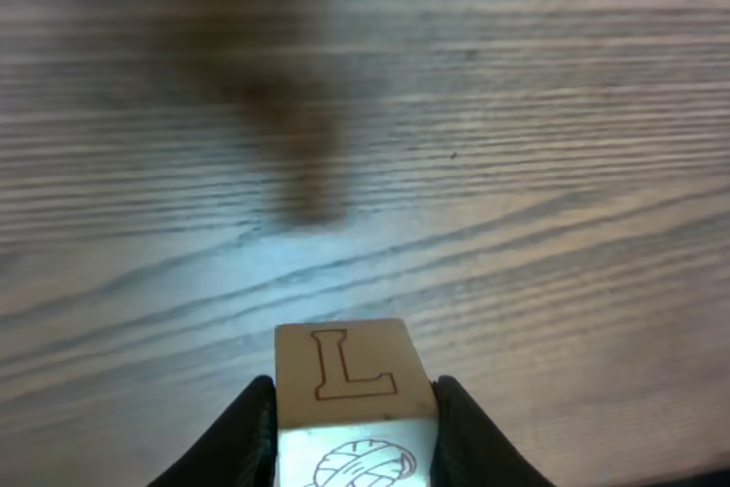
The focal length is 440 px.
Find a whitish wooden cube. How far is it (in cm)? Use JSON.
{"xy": [357, 406], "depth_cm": 8.2}
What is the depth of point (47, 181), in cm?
11.9
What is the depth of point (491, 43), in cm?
11.8
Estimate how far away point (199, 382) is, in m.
0.167
